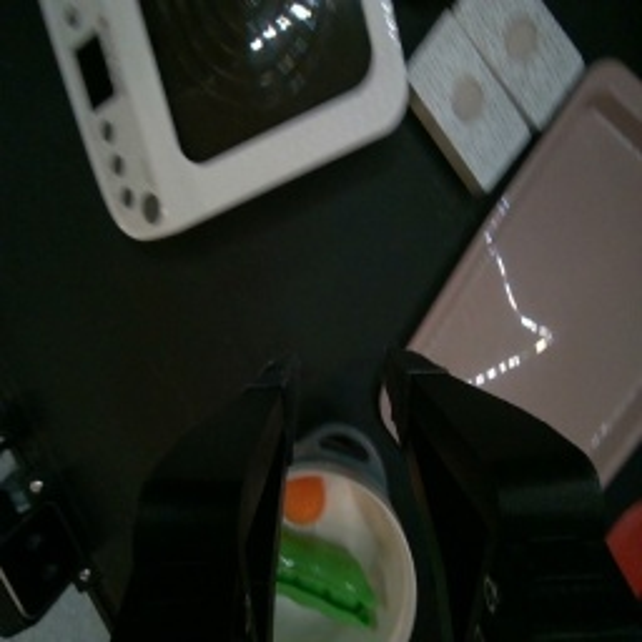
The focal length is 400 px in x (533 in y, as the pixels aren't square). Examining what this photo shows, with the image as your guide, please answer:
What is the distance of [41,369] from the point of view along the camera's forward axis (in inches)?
10.23

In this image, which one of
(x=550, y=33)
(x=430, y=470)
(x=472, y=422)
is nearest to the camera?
(x=472, y=422)

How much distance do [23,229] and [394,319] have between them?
0.24 meters

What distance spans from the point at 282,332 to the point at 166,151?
10.6cm

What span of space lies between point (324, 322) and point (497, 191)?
12.8 cm

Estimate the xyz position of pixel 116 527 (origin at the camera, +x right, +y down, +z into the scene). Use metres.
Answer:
(-0.142, 0.108, 0.269)

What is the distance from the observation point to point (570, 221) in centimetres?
25.5

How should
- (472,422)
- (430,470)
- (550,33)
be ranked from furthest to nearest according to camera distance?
(550,33) > (430,470) > (472,422)

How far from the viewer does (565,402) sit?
265 millimetres

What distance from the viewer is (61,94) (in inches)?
9.69

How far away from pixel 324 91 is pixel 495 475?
0.643 ft

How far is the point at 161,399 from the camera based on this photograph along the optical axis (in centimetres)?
26.3

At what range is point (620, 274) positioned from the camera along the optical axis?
0.846 ft

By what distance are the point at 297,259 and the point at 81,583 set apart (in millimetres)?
225

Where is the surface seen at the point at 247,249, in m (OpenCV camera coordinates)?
(-0.049, -0.034, 0.255)

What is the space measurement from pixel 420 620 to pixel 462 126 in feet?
0.82

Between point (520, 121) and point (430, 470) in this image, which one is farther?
point (520, 121)

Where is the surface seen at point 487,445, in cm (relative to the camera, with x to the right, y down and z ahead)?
(3.4, 1.9, 8.1)

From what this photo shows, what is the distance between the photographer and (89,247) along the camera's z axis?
254mm

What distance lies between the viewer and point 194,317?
258mm

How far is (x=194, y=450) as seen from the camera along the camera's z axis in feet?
0.28

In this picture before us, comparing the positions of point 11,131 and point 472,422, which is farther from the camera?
point 11,131
